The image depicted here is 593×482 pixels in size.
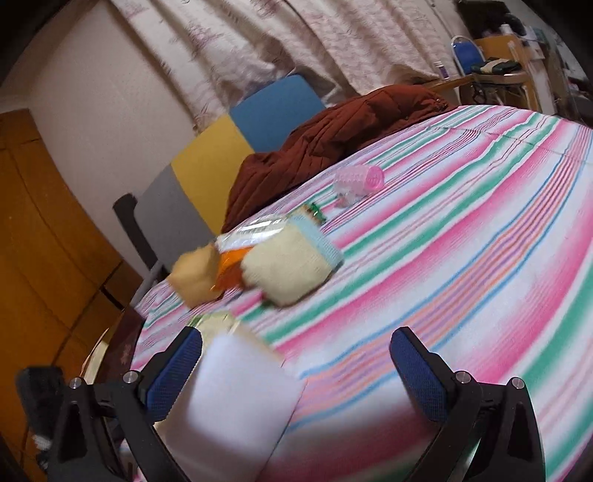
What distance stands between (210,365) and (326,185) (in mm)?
339

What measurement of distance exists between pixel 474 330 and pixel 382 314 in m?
0.061

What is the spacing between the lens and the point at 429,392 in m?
0.068

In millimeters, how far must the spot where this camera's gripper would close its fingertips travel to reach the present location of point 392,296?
67

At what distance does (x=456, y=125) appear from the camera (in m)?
0.274

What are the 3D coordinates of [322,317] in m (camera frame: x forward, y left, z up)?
(0.165, -0.020, -0.043)

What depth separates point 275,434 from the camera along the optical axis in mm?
101

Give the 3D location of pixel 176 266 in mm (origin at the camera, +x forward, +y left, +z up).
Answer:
(304, 174, -9)

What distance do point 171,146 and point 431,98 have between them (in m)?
1.281

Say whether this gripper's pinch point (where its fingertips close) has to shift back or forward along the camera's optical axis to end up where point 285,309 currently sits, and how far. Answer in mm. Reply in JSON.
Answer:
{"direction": "forward", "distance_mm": 68}

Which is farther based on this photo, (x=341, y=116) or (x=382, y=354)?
(x=341, y=116)

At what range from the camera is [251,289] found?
259 millimetres

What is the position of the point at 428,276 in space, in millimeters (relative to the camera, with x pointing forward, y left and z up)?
(135, -90, -11)

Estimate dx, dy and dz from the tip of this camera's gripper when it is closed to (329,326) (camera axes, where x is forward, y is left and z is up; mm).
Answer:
(26, -23, -10)

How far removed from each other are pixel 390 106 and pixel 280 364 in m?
0.526

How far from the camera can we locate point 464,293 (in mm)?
108

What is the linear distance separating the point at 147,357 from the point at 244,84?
114.9 centimetres

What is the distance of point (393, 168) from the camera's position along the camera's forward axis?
11.23 inches

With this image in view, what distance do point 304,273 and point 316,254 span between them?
0.72 inches

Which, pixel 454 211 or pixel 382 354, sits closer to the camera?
pixel 382 354

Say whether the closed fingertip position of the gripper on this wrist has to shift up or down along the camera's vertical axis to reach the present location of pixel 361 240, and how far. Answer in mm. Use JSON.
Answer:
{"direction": "up", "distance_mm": 56}

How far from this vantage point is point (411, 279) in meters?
0.142

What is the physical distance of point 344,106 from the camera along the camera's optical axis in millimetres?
418

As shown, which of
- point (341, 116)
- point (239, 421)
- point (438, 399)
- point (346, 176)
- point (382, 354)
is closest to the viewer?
point (438, 399)

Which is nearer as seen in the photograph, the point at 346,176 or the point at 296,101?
the point at 346,176

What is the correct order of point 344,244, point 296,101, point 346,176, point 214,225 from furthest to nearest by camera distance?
point 214,225, point 296,101, point 346,176, point 344,244

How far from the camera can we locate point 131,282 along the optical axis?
1.343m
